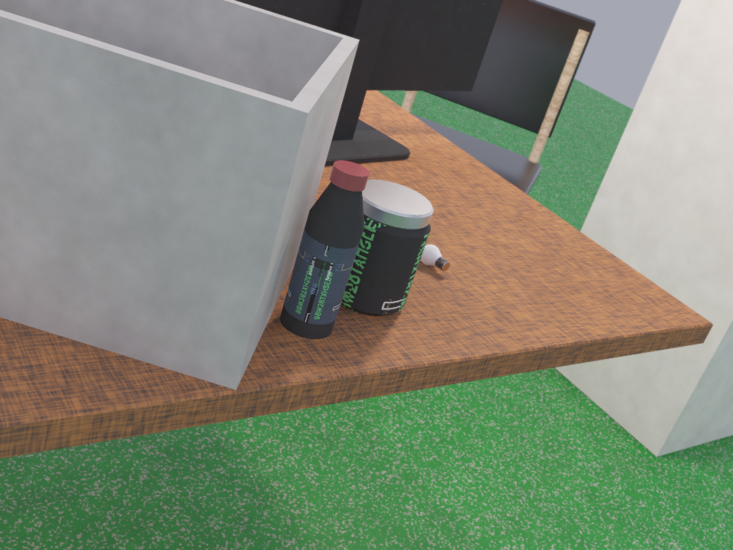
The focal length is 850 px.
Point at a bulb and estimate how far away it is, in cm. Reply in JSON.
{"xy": [434, 257], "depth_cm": 91.0}
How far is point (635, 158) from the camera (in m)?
2.068
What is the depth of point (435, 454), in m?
1.830
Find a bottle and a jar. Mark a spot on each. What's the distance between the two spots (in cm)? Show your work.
Bottle: at (326, 253), depth: about 69.1 cm
Jar: at (388, 248), depth: about 75.4 cm
Difference across the image: about 5.2 cm
Depth difference = 75.4 - 69.1 = 6.3 cm
Straight-line distance = sqrt(difference across the image^2 + depth difference^2) = sqrt(5.2^2 + 6.3^2) = 8.2 cm
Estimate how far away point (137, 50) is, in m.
0.788
